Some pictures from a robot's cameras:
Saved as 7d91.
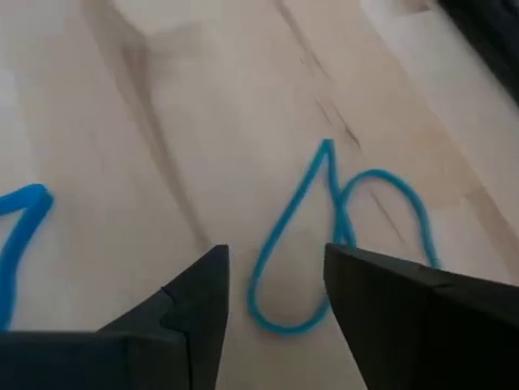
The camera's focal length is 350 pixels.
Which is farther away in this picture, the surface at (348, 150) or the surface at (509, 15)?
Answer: the surface at (509, 15)
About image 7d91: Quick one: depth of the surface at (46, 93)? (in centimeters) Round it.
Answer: 13 cm
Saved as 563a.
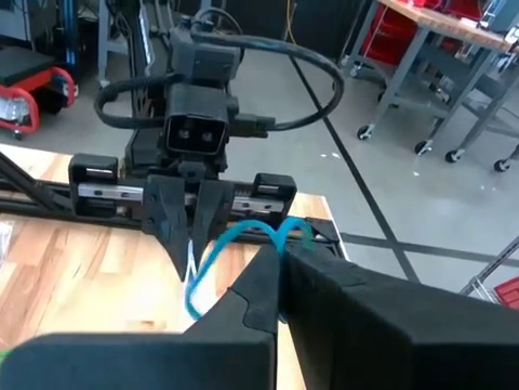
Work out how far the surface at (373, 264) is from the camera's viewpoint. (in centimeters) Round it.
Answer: 180 cm
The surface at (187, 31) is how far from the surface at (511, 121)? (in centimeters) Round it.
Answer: 400 cm
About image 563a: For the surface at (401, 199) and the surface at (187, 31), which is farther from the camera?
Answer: the surface at (401, 199)
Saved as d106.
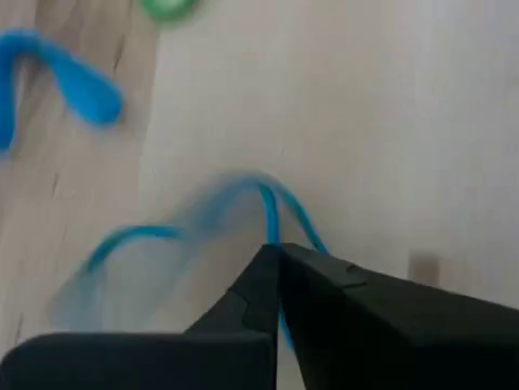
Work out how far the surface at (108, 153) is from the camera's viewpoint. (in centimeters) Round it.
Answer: 11 cm
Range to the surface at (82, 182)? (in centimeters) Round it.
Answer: 11 cm
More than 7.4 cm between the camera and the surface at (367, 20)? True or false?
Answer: true
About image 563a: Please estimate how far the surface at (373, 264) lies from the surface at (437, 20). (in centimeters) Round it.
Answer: 209 cm
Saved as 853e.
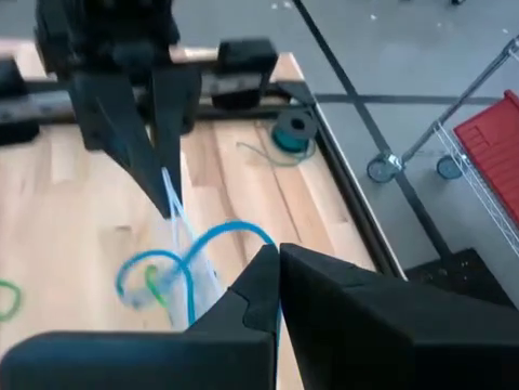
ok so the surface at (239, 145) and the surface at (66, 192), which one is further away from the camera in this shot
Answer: the surface at (239, 145)
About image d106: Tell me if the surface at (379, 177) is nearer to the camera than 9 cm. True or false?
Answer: false
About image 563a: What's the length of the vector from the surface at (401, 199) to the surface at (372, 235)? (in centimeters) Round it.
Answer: 56 cm
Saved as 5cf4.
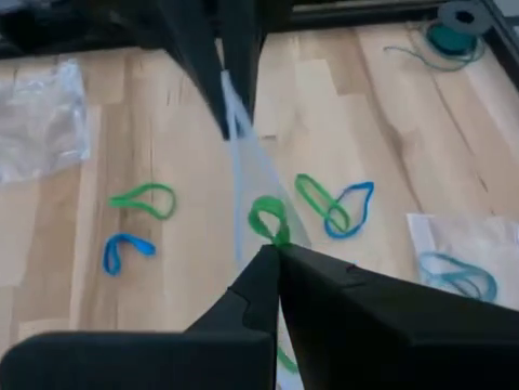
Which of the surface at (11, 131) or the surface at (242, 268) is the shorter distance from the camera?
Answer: the surface at (242, 268)
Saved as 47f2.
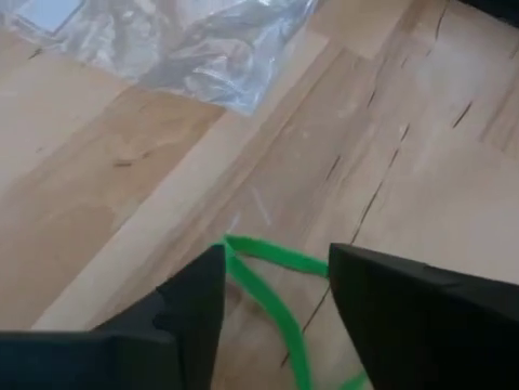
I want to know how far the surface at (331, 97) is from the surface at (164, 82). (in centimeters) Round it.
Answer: 8 cm
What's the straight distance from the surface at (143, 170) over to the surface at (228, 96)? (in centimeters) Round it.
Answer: 6 cm
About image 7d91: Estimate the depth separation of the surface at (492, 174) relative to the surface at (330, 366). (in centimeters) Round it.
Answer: 5 cm
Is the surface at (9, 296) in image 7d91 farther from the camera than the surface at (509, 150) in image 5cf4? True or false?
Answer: false
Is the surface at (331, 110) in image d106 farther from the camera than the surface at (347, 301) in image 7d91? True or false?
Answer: true
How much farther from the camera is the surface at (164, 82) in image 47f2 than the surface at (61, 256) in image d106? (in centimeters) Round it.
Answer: 5 cm
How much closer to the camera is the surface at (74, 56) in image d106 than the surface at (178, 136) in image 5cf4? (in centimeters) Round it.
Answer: 29 cm
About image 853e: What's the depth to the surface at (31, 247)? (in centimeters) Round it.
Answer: 38 cm
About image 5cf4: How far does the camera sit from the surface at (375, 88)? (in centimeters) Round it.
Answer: 45 cm
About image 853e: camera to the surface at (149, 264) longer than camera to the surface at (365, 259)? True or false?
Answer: false
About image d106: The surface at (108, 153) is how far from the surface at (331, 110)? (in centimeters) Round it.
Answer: 7 cm
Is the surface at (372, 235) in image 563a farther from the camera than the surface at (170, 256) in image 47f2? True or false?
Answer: true
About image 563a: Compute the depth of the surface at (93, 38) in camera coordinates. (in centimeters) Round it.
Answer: 267 cm
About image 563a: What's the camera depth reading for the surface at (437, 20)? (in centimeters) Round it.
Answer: 274 cm
